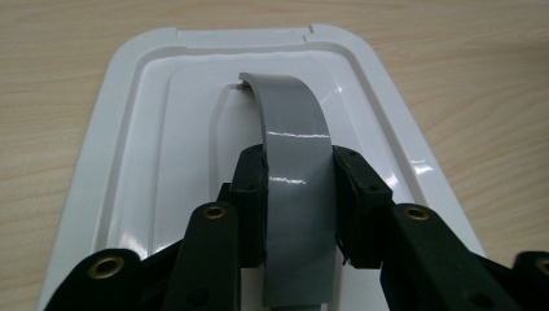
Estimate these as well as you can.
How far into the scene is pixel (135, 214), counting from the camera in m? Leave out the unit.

0.139

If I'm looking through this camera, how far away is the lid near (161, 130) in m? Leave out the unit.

0.163

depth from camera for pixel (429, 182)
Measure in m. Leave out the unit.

0.166

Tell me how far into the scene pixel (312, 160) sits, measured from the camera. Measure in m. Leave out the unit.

0.094

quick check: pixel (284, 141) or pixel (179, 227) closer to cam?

pixel (284, 141)

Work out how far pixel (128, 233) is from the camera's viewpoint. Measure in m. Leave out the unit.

0.134

